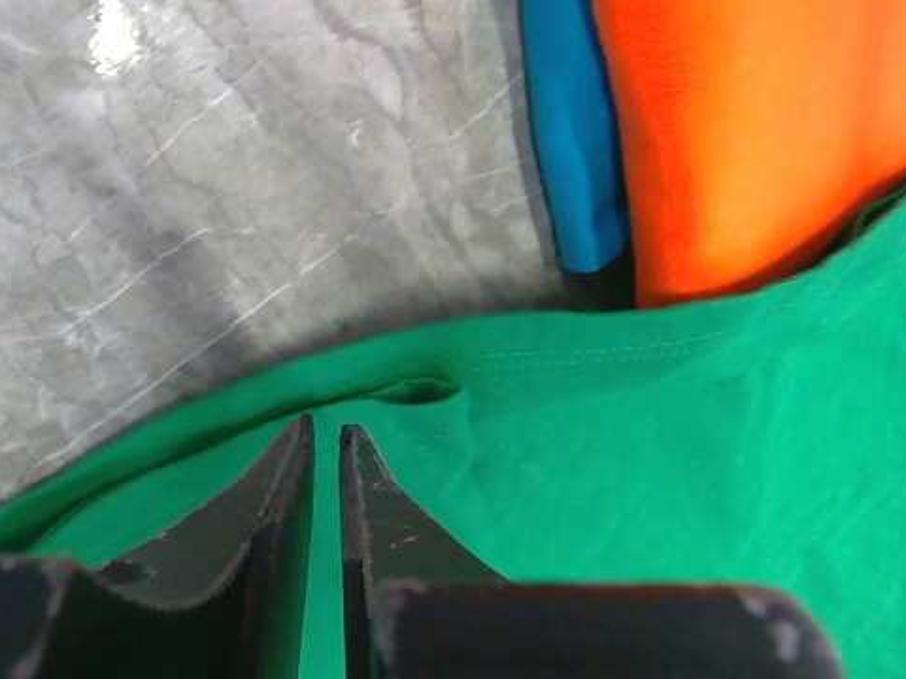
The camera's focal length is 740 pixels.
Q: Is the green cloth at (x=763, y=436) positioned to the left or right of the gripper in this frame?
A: right
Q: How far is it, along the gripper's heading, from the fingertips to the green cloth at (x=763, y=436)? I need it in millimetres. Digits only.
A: 63
